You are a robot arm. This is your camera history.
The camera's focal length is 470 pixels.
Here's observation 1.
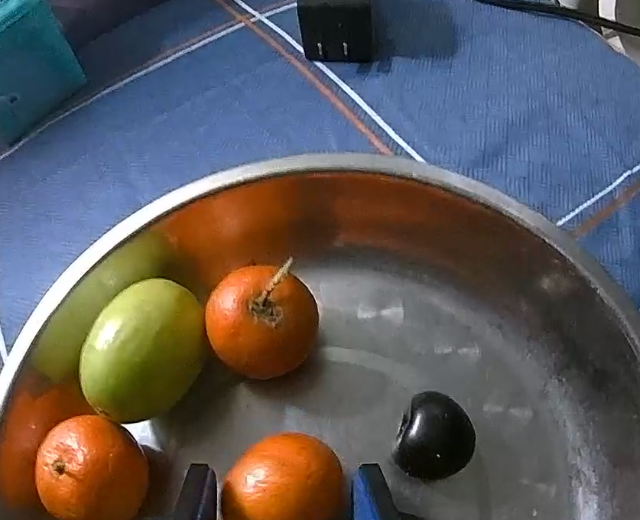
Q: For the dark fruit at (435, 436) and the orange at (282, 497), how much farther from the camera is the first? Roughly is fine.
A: Around 3 cm
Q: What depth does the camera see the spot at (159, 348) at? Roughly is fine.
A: Around 13 cm
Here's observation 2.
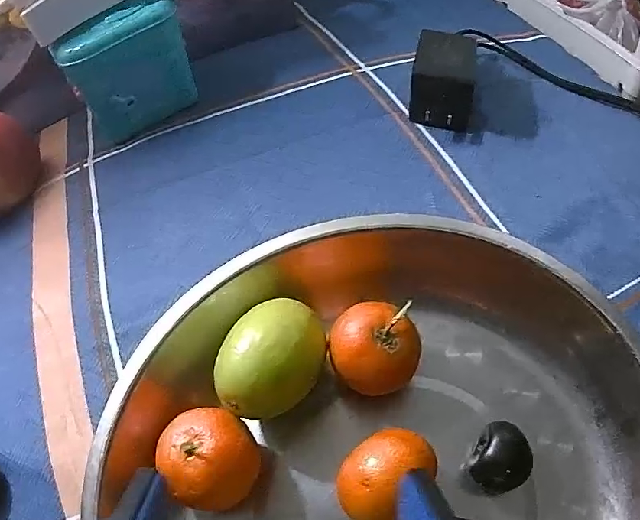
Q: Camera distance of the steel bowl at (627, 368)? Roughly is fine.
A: Around 16 cm
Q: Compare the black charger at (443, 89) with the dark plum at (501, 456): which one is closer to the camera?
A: The dark plum
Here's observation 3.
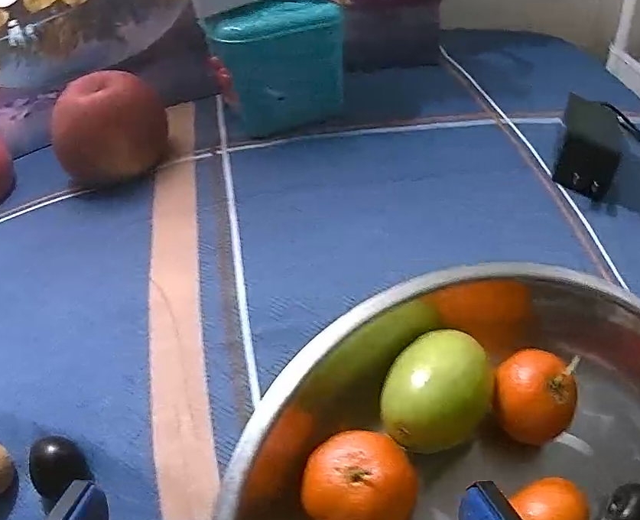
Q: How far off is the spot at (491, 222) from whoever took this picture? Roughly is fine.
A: Around 25 cm
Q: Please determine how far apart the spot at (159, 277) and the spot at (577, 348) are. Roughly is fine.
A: Around 20 cm
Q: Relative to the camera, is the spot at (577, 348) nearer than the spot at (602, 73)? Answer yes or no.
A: Yes
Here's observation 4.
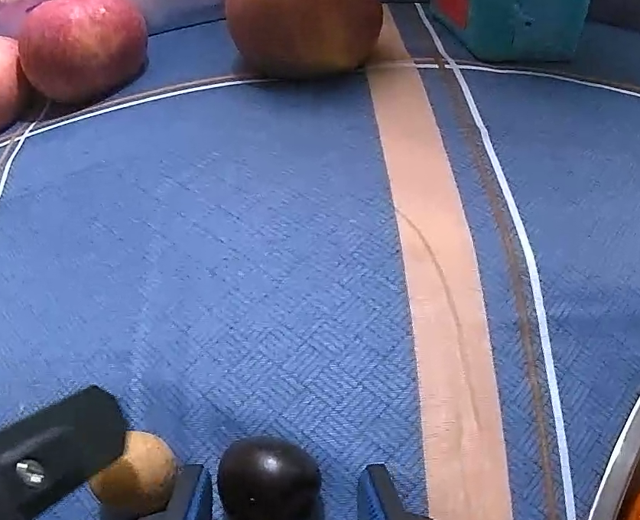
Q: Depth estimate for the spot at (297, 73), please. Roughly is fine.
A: Around 22 cm
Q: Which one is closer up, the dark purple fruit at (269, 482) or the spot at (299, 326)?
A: The dark purple fruit at (269, 482)
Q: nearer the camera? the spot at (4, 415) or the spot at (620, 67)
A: The spot at (4, 415)
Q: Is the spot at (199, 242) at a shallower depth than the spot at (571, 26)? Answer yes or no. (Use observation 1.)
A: Yes
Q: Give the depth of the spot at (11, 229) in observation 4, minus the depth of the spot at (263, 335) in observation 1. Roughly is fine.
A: 5 cm
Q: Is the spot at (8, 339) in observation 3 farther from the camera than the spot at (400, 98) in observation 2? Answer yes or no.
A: No
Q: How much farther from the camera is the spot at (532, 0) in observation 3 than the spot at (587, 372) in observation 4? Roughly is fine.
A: 28 cm
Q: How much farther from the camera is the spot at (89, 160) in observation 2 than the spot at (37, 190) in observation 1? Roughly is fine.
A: 7 cm
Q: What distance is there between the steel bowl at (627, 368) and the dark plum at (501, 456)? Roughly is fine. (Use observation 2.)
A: Around 7 cm
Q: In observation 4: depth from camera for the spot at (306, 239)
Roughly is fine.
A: Around 17 cm
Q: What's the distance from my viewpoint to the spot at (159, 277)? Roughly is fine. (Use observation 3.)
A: Around 23 cm
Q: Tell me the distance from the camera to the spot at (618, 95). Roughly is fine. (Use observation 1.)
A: Around 22 cm
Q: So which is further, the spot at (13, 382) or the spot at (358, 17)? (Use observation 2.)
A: The spot at (358, 17)
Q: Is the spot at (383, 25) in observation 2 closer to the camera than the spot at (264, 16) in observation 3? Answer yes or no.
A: No
